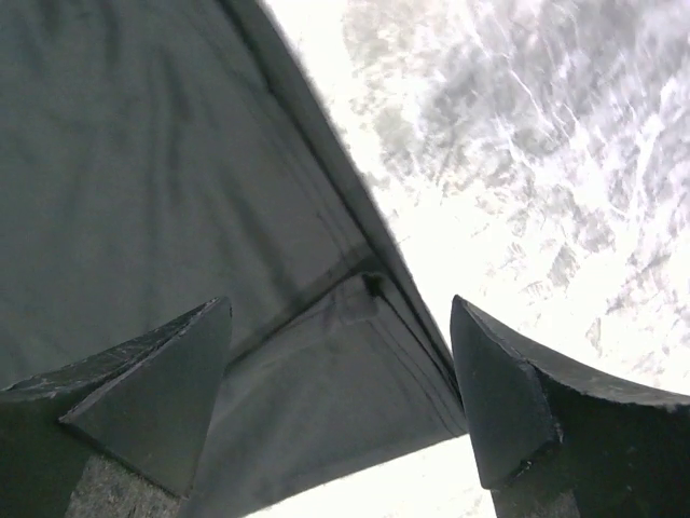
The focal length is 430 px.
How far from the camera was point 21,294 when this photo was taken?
0.268 m

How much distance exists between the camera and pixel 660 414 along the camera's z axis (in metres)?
0.046

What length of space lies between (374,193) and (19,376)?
279mm

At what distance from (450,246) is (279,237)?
90 mm

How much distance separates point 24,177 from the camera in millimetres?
240

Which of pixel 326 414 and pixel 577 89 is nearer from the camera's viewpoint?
pixel 577 89

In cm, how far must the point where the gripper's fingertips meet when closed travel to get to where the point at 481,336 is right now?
5.4

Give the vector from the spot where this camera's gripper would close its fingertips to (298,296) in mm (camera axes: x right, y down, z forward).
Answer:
(-26, 4, 90)

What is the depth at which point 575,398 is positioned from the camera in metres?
0.066

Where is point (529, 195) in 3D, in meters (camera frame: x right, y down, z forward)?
(0.085, -0.029, 0.204)

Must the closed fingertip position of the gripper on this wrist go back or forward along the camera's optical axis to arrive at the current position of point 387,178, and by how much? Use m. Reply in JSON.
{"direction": "forward", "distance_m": 0.062}

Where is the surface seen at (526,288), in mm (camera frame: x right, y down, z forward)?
(90, 17, 220)

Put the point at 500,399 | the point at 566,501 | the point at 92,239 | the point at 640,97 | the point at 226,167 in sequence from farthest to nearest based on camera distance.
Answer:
the point at 92,239, the point at 226,167, the point at 640,97, the point at 500,399, the point at 566,501

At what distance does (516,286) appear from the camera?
0.220 metres

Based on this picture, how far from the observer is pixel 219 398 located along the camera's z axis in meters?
0.272

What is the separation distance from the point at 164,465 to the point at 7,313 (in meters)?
0.254

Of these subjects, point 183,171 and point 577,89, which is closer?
point 577,89

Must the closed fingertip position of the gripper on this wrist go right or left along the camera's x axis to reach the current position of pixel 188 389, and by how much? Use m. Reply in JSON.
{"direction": "left", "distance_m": 0.039}

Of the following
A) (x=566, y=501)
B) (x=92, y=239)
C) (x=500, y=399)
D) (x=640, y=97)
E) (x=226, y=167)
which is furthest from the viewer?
(x=92, y=239)

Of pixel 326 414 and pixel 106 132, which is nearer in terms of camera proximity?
pixel 106 132

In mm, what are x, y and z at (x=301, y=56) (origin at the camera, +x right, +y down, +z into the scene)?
(-25, -94, 199)

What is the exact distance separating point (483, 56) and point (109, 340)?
27.1 cm

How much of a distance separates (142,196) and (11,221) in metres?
0.091

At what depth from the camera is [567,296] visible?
0.218m

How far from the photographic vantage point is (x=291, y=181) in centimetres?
21.9

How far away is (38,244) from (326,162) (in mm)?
186

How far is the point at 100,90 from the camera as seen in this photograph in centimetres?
21.7
